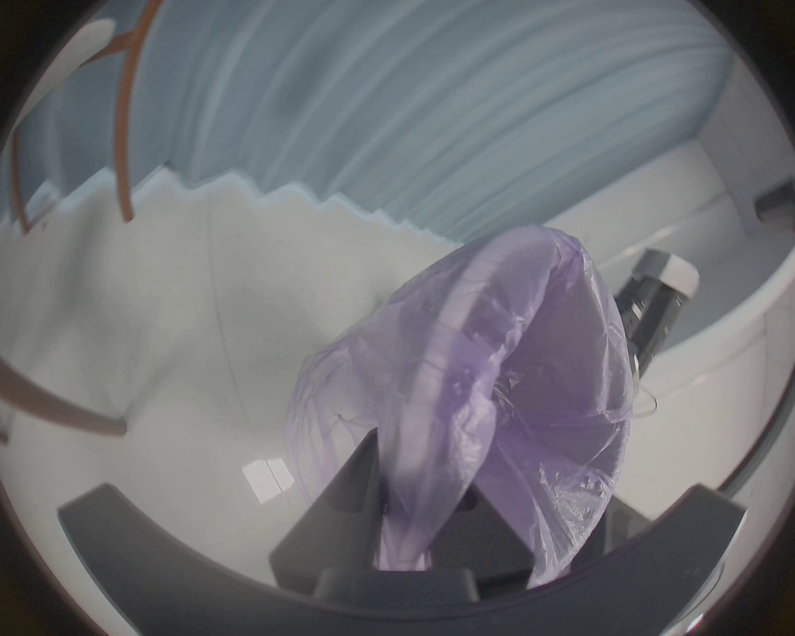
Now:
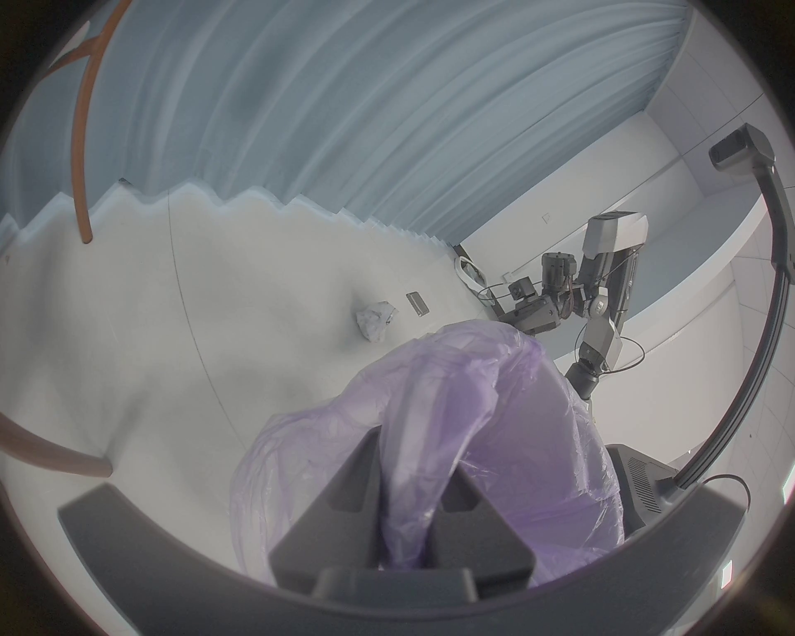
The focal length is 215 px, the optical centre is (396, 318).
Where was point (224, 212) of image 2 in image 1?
[263, 203]
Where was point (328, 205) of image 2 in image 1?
[366, 204]
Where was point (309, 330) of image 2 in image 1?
[330, 326]
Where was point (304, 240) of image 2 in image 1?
[338, 237]
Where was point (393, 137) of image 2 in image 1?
[436, 143]
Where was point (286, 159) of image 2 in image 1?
[327, 157]
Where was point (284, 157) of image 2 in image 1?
[325, 155]
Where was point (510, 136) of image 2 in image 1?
[557, 151]
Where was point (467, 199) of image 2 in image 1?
[507, 211]
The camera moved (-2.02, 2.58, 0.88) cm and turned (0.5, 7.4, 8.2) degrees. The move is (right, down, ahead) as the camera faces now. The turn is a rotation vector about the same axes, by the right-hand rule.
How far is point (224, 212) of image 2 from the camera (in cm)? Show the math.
In image 1: (263, 203)
Lens distortion: too large to triangulate
Depth: about 45.2 cm
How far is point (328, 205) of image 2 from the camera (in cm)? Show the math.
In image 1: (366, 204)
Lens distortion: too large to triangulate
Depth: about 75.8 cm
